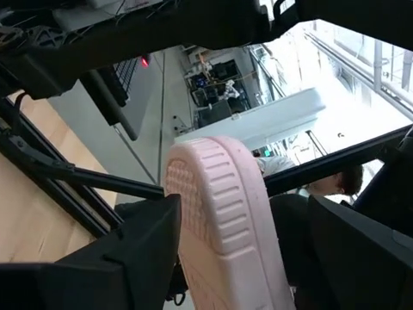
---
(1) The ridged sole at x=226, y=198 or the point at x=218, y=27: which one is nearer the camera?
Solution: The ridged sole at x=226, y=198
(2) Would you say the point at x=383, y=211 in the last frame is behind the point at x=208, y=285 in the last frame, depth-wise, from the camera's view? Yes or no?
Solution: Yes
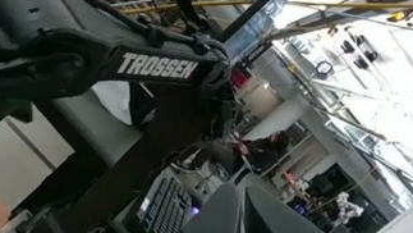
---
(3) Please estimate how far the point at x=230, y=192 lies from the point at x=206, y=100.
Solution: 32.7 cm
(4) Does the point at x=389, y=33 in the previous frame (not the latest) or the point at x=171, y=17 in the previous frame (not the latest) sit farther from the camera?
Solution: The point at x=171, y=17 in the previous frame (not the latest)
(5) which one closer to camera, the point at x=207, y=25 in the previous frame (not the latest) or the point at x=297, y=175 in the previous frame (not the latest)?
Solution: The point at x=207, y=25 in the previous frame (not the latest)
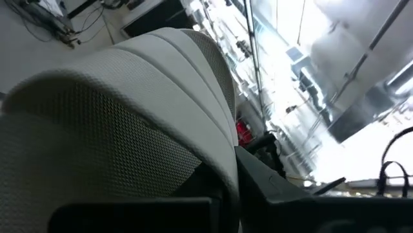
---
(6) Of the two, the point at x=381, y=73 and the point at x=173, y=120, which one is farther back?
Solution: The point at x=381, y=73
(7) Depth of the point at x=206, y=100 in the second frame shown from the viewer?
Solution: 42.6 cm
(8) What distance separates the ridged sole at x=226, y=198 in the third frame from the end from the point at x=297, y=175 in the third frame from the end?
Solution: 44.8 cm
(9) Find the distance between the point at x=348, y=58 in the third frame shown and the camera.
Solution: 291.0 cm
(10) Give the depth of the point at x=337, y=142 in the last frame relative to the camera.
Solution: 380.0 cm
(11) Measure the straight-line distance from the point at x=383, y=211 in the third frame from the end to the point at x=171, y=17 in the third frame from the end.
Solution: 26.5 cm
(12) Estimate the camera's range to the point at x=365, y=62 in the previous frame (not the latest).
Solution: 454.7 cm
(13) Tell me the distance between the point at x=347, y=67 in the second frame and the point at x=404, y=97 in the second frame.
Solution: 68.2 cm
